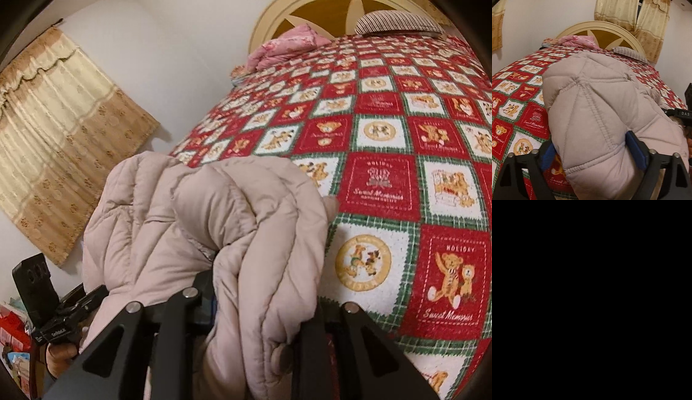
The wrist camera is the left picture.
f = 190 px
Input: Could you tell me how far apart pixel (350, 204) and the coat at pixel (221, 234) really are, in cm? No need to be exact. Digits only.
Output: 13
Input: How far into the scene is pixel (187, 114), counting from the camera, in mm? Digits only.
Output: 1605
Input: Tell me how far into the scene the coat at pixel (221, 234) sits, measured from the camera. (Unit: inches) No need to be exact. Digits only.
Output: 4
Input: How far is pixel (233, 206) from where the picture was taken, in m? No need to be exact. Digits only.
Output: 0.09
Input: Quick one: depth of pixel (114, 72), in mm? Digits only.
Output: 1026
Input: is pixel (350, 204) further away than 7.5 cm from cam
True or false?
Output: true
